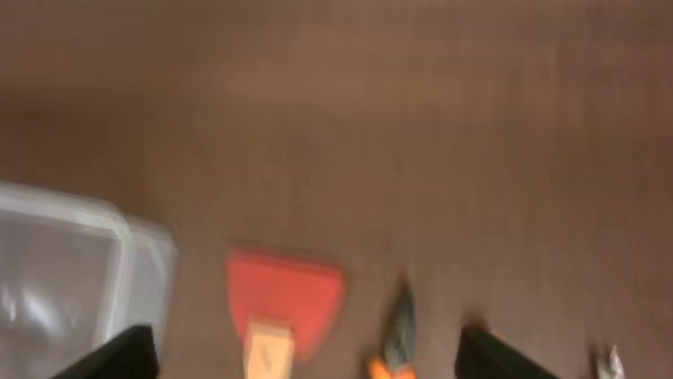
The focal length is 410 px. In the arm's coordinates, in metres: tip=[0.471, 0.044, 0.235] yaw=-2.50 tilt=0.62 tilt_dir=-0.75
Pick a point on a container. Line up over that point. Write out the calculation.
Container: pixel (39, 271)
Spot straight below the gripper: (340, 292)
Error right in the image: about -0.276 m
Error up in the image: about 0.014 m
Image right, in the arm's axes = (cos(yaw), sin(yaw)) = (cos(-2.50), sin(-2.50)) = (-0.801, -0.598)
Image up, in the arm's axes = (-sin(yaw), cos(yaw)) = (0.598, -0.801)
Move = error right * image right + error up * image up = -0.276 * (-0.801, -0.598) + 0.014 * (0.598, -0.801) = (0.229, 0.154) m
New position = tip + move = (0.471, 0.044) + (0.229, 0.154) = (0.700, 0.198) m
Length of the move = sqrt(0.229^2 + 0.154^2) = 0.276 m
Lined up already (within 0.02 m)? 0.276 >= 0.02, so no
